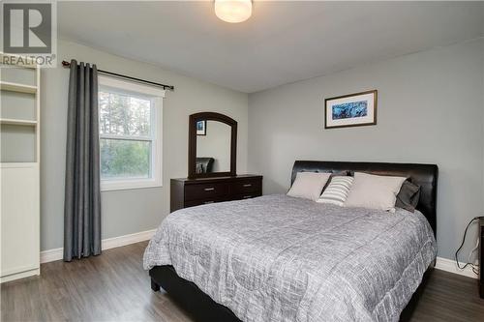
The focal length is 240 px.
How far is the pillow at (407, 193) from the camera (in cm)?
249.4
